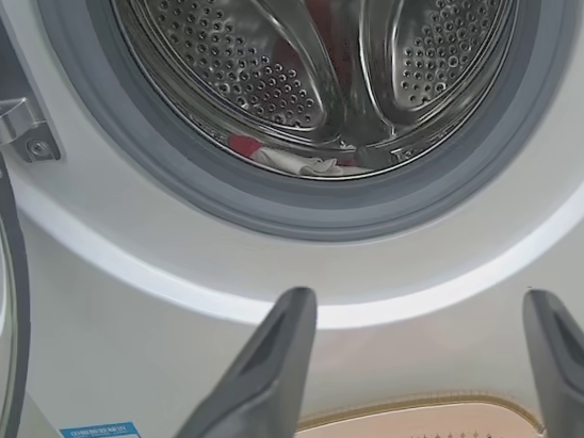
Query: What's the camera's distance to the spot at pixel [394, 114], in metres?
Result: Depth: 0.378 metres.
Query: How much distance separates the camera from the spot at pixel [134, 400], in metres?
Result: Around 0.465 metres.
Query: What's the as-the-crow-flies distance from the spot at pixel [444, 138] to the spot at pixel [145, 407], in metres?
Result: ~0.333 metres
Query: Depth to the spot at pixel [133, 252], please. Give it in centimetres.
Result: Around 39.9 centimetres.
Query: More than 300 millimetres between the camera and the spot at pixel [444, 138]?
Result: yep
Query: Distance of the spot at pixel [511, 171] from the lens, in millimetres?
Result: About 345 millimetres.
